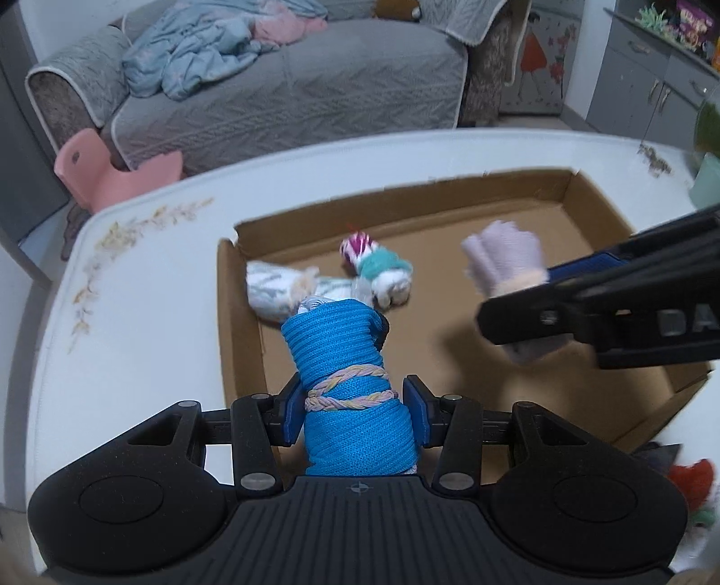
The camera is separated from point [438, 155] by 298 mm.
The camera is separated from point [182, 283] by 242 mm.
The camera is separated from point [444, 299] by 231 mm.
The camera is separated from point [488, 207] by 264 mm.
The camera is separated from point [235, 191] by 292 mm.
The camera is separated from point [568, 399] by 189 mm.
